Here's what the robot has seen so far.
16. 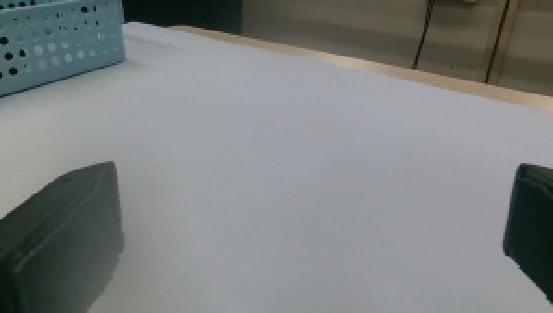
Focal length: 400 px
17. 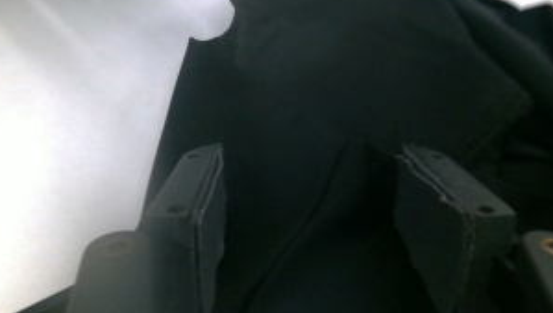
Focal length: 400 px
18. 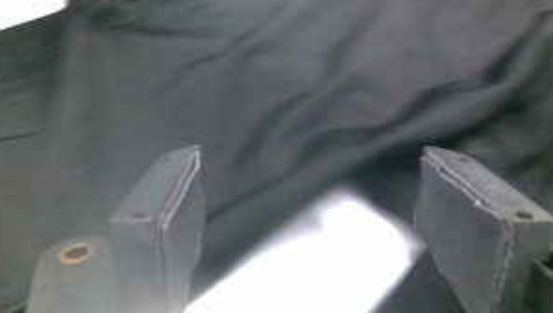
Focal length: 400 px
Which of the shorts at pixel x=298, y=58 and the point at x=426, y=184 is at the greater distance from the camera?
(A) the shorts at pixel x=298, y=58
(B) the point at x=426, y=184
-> A
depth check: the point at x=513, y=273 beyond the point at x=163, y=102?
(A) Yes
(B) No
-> B
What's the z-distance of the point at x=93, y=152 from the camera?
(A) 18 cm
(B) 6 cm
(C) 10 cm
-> A
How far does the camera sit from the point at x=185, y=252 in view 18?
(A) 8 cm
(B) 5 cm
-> A
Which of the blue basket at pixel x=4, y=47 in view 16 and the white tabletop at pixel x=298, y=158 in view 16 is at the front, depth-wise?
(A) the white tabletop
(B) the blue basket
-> A
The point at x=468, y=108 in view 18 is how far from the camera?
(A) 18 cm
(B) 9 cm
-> A
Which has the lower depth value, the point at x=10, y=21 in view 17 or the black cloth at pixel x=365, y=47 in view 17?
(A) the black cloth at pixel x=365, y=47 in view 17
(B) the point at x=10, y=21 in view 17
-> A
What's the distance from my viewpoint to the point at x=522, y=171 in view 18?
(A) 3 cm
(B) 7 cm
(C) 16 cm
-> C
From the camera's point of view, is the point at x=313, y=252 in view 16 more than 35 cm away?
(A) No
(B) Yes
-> A
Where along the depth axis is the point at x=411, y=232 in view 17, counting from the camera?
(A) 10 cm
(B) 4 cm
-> A
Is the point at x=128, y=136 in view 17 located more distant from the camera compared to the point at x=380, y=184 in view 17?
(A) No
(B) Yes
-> B
